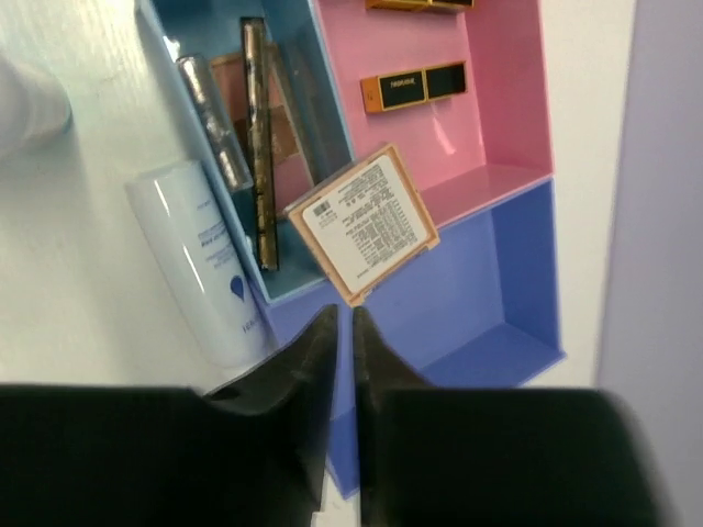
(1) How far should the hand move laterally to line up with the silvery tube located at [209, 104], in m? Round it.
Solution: 0.07 left
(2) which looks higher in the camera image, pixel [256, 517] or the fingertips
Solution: the fingertips
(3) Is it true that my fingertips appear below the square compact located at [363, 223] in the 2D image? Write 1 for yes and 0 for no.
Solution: 1
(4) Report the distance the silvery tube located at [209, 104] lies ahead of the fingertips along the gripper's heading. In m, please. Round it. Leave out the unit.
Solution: 0.10
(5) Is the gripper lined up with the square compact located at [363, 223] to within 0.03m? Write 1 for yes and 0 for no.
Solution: 0
